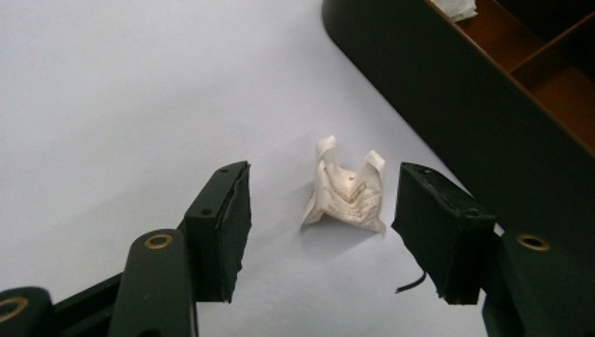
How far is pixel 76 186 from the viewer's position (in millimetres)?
147

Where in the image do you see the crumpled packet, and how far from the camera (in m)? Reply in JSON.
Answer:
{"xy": [347, 191], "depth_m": 0.134}

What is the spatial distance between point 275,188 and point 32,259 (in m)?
0.11

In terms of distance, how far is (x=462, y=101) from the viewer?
0.445 feet

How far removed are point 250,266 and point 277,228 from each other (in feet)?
0.07

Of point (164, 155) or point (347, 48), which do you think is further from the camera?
point (347, 48)

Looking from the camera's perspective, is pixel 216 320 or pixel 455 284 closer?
pixel 455 284

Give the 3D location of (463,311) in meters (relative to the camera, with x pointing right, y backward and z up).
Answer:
(0.078, -0.142, -0.067)

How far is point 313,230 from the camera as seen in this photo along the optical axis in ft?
0.49

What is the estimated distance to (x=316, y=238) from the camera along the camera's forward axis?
14.9 cm

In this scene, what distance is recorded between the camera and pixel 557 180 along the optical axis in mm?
118

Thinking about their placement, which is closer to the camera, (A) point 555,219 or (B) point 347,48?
(A) point 555,219

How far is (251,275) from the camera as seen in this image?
14.0 centimetres

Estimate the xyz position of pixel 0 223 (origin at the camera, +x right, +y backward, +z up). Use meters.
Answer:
(-0.136, -0.138, -0.025)

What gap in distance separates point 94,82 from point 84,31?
0.04 m

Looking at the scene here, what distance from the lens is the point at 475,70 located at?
12.3 centimetres

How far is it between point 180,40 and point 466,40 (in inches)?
6.07

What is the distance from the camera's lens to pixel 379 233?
0.499ft
